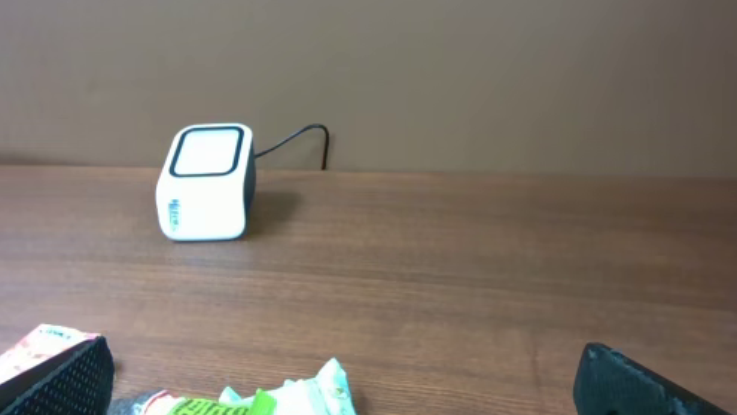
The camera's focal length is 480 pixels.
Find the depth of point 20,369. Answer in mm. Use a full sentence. The estimated depth of point 20,369 from the camera is 305 mm.
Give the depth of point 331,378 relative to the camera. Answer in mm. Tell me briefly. The camera sees point 331,378 at a depth of 292 mm.
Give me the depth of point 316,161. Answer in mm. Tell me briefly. The photo places point 316,161 at a depth of 643 mm.
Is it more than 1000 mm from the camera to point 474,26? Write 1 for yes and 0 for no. 0
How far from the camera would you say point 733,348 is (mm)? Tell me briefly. Along the camera's viewing axis, point 733,348 is 349 mm out.
